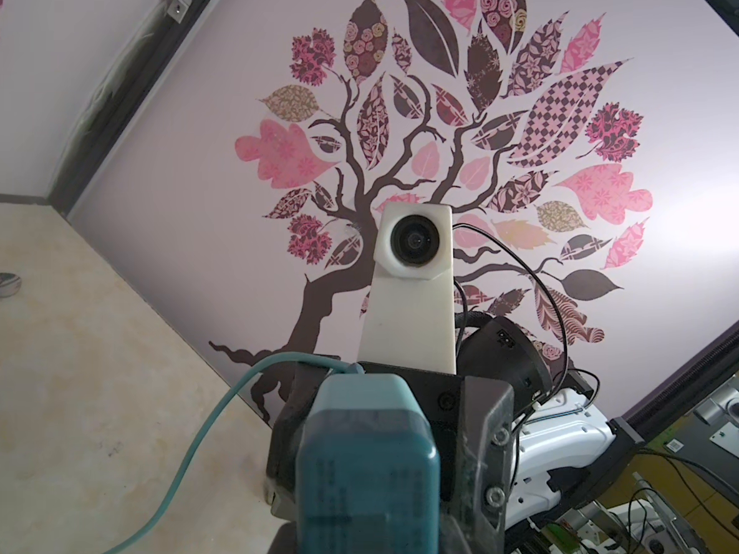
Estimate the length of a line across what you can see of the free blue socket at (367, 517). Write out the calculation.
Physical size ≈ 2.4 cm
Edges: (298, 518), (438, 516)
Size in the image = √((438 - 298)² + (518 - 516)²) = 140 px
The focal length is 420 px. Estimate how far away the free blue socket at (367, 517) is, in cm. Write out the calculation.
Depth = focal length · physical size / size in the image = 420 · 2.4 / 140 = 7.2 cm
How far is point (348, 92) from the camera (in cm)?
74.4
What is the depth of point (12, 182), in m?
0.715
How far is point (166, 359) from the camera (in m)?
0.698
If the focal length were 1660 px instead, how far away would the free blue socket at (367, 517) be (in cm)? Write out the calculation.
Depth = focal length · physical size / size in the image = 1660 · 2.4 / 140 = 28.5 cm
